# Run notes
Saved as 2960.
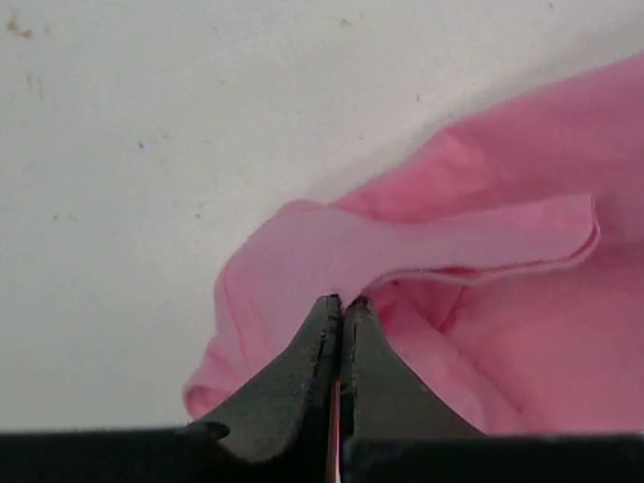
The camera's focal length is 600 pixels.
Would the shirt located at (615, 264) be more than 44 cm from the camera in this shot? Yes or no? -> no
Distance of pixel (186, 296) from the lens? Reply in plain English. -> Maybe 39.9 cm.
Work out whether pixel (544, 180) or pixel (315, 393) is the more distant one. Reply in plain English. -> Pixel (544, 180), I'd say.
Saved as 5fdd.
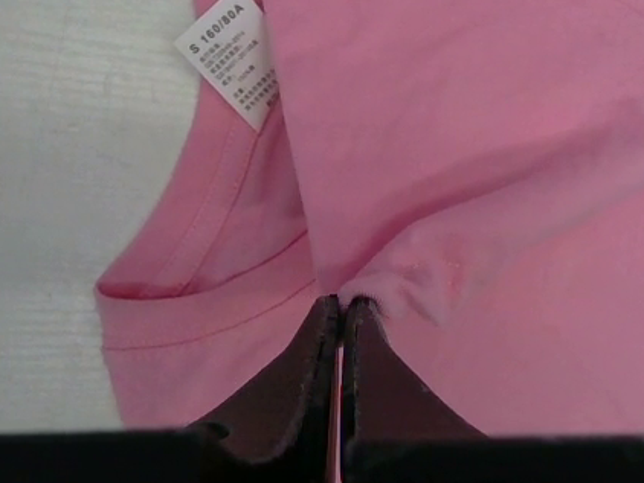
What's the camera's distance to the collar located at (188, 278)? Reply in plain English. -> Estimated at 21.9 cm.
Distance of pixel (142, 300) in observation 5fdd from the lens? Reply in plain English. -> Approximately 21.8 cm.
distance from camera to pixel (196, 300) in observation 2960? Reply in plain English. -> Around 39.8 cm.
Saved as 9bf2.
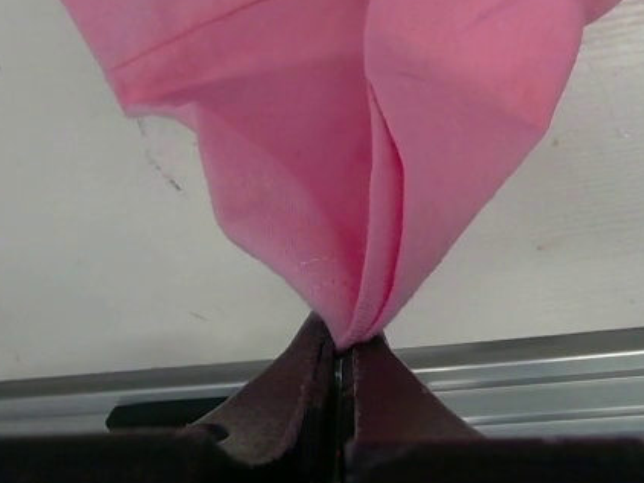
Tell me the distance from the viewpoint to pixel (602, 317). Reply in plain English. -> Around 27.9 cm.
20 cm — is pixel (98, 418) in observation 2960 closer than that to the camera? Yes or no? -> no
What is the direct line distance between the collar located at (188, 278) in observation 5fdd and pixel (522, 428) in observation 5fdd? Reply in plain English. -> Around 15.2 cm, point to point.
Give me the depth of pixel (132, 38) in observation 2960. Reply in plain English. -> 41.0 cm.
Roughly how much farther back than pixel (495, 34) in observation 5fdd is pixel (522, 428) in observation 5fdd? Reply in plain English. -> Roughly 3.8 cm farther from the camera.
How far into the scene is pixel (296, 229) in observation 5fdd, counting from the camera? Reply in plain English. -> 21.7 cm, roughly.
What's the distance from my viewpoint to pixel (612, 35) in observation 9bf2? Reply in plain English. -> Roughly 20.7 cm from the viewpoint.
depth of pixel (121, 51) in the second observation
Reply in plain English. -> Roughly 20.7 cm.
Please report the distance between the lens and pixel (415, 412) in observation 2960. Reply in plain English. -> 8.1 cm from the camera.
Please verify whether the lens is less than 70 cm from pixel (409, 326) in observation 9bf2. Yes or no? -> yes
